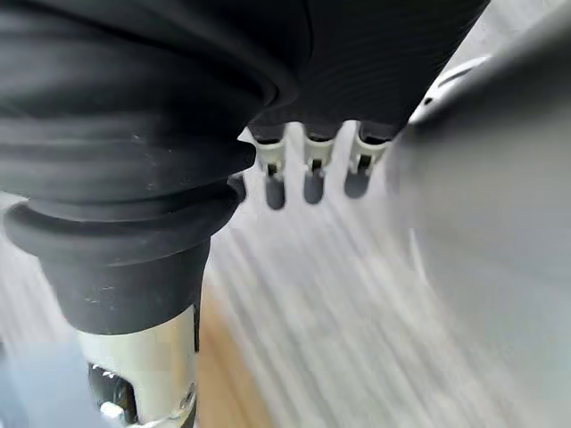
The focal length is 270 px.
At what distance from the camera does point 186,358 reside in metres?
0.076

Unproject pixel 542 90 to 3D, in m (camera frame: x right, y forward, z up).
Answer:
(0.175, 0.177, 0.091)

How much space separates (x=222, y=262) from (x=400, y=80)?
615 mm

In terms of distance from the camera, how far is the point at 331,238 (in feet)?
1.959

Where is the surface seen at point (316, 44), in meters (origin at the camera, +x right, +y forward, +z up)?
(0.008, 0.061, 0.041)

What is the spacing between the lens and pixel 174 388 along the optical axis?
73 millimetres

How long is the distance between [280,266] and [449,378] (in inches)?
16.77

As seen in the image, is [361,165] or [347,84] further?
[361,165]

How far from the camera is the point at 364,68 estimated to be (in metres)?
0.071

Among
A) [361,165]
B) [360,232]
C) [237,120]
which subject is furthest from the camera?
[360,232]

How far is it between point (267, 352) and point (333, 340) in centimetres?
16.1

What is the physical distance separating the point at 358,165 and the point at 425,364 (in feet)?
1.930

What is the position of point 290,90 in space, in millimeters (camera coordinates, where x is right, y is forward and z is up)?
(2, 65, 33)

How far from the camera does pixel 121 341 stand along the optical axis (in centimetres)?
6.1

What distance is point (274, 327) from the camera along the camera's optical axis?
2.091 ft

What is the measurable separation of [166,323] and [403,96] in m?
0.094

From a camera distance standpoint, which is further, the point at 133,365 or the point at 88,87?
the point at 133,365

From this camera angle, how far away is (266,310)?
2.094 feet

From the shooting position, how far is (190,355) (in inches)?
3.06

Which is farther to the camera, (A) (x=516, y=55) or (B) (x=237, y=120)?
(A) (x=516, y=55)

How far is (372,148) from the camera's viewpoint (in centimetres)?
14.9

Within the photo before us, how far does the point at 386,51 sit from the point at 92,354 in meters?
0.100

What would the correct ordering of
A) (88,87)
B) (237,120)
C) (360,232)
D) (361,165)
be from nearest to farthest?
(88,87) → (237,120) → (361,165) → (360,232)
